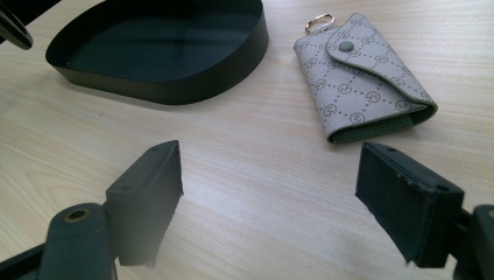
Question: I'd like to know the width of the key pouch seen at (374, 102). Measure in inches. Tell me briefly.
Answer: It measures about 2.4 inches.

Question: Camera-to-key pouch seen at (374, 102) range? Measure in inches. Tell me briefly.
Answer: That's 6.2 inches.

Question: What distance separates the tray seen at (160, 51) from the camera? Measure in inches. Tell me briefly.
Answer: The camera is 11.6 inches from the tray seen at (160, 51).

